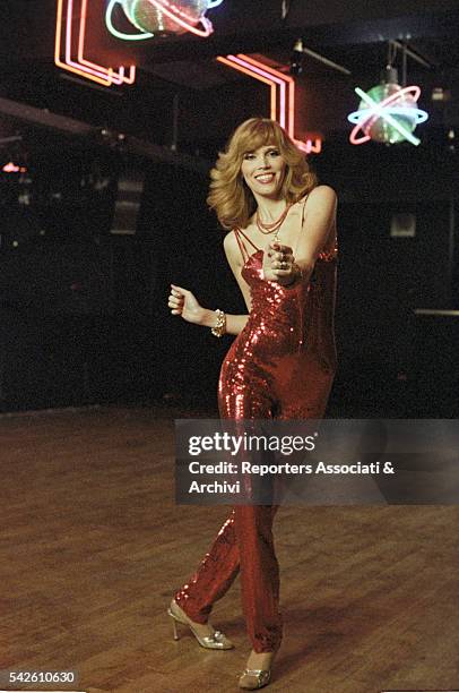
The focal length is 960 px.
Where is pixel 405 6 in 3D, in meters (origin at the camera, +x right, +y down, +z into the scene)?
(1.02, -1.96, 5.53)

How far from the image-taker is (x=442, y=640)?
255 cm

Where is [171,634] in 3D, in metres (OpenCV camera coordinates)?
(-0.16, 0.77, 2.57)

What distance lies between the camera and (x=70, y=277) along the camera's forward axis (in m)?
9.90

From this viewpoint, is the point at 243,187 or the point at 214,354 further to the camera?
the point at 214,354

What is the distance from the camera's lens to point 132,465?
5781 millimetres

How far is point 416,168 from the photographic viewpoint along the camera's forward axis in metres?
10.9

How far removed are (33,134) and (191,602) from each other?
5.76 metres

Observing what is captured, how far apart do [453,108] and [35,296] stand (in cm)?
474

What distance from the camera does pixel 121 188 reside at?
955cm

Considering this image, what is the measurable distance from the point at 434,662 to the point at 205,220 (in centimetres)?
905

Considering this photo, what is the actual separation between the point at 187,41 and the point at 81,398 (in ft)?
14.6

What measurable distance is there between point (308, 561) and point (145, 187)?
22.8ft

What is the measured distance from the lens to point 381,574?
329 centimetres

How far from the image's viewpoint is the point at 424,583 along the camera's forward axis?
316 cm

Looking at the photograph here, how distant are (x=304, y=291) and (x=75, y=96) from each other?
301 inches

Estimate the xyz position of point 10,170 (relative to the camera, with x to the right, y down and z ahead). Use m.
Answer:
(-2.22, -1.78, 9.71)

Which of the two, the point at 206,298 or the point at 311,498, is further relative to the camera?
the point at 206,298

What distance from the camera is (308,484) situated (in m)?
5.48

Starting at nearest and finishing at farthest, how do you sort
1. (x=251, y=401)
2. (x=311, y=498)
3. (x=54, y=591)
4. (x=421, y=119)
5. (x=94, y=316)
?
1. (x=251, y=401)
2. (x=54, y=591)
3. (x=311, y=498)
4. (x=421, y=119)
5. (x=94, y=316)

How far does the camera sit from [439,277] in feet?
37.8

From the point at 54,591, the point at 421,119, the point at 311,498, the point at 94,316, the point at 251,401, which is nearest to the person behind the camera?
the point at 251,401
